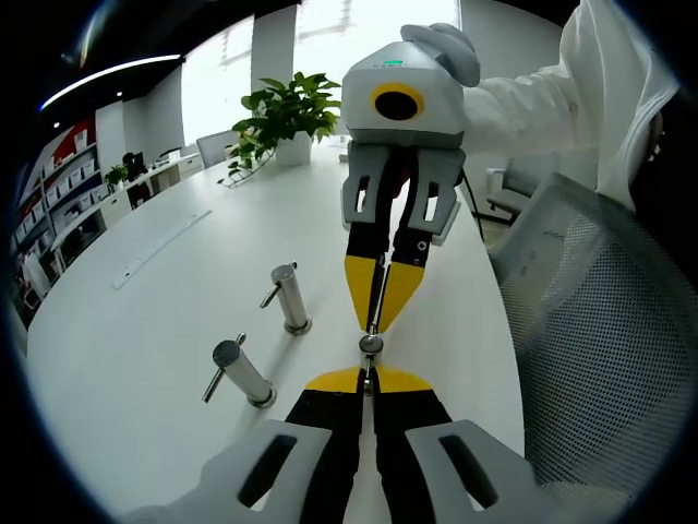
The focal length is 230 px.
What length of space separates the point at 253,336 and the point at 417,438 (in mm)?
187

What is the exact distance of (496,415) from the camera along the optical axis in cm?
13.2

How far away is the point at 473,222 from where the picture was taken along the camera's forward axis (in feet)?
1.32

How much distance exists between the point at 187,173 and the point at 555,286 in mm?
3517

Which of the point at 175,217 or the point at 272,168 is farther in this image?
the point at 272,168

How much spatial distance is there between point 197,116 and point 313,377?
14.083 feet

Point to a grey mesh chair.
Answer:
(589, 329)

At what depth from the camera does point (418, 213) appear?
13.8 centimetres

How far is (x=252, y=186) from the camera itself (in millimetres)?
581

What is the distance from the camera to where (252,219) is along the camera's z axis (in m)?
0.39

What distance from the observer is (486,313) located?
220 mm

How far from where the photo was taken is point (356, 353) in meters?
0.19

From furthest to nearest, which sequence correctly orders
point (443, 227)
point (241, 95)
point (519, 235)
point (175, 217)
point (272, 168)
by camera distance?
1. point (241, 95)
2. point (272, 168)
3. point (175, 217)
4. point (519, 235)
5. point (443, 227)

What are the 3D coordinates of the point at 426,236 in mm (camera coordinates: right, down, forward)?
(38, -18, 136)

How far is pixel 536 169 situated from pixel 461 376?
2139 mm

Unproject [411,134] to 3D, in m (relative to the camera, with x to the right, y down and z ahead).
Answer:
(0.030, -0.083, 0.126)

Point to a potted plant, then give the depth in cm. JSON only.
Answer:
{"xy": [285, 109], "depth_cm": 62.1}

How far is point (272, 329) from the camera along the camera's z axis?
0.20 meters

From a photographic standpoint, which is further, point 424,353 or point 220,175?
point 220,175
